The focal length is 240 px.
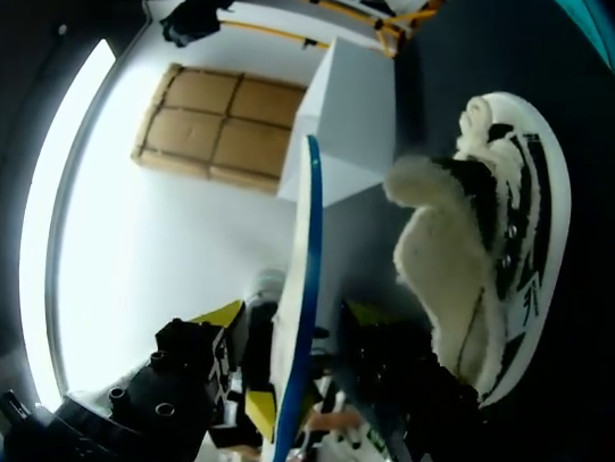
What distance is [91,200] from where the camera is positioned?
1214 mm

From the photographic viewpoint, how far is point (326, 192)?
21.56 inches

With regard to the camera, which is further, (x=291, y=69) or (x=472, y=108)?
(x=291, y=69)

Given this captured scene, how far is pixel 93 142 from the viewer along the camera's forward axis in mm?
1229

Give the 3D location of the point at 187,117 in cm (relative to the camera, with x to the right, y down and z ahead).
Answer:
(-79.2, -74.2, 132.5)

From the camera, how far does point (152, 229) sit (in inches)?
52.71

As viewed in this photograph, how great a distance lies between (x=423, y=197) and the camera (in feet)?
0.447

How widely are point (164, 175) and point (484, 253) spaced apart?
1.697 m

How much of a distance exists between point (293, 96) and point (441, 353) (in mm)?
1681

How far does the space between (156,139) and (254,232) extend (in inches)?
36.00

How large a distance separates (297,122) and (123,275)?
58.06 inches

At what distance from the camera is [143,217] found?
1327 millimetres

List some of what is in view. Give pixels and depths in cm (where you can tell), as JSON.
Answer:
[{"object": "shoe", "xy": [476, 278], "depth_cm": 15.9}, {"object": "insole", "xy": [297, 324]}]

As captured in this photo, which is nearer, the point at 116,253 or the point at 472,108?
the point at 472,108

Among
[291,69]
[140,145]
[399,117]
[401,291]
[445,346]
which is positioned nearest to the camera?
[445,346]

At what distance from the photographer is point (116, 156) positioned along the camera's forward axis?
1287mm

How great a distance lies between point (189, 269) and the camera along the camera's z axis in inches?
54.40

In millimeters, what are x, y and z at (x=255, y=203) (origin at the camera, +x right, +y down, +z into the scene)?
(-333, -177, 1507)
